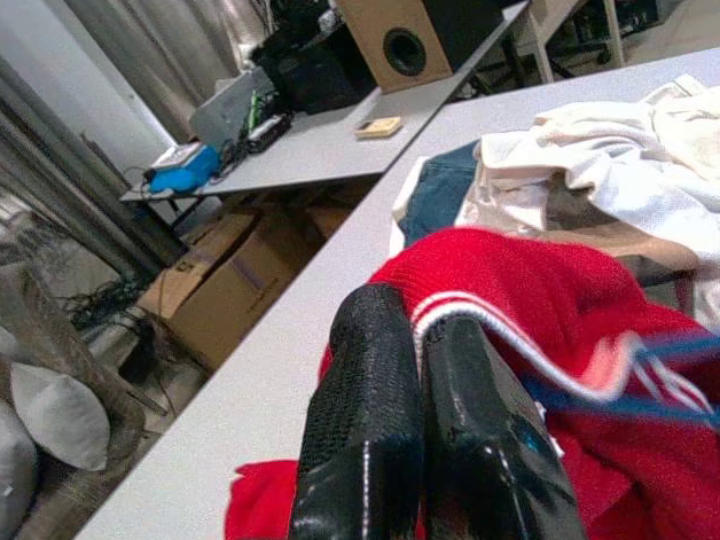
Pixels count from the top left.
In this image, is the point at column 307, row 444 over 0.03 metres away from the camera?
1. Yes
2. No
1
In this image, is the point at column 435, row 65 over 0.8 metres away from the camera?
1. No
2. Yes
2
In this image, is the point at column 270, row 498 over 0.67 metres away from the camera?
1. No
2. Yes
1
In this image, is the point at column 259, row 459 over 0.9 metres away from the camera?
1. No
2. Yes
1
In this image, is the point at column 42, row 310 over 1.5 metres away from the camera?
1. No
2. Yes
1
